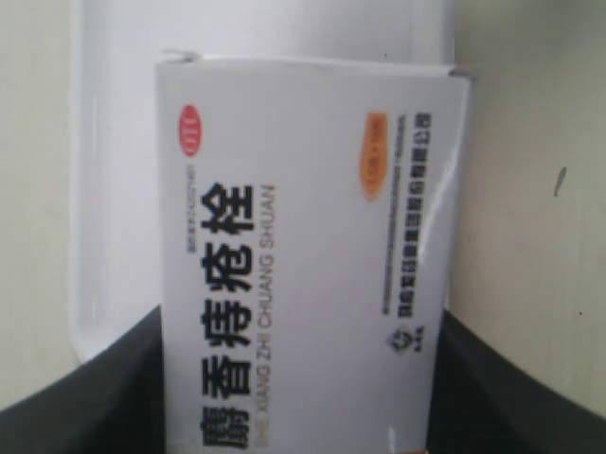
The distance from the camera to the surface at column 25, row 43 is 0.268 metres.
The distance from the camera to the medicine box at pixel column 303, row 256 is 0.083 metres.
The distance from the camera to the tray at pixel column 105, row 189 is 0.255 metres.
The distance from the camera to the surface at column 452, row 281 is 0.218 metres.
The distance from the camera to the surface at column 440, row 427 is 0.094 metres.
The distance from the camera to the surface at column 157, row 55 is 0.249 metres.
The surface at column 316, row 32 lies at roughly 0.231 metres from the camera.
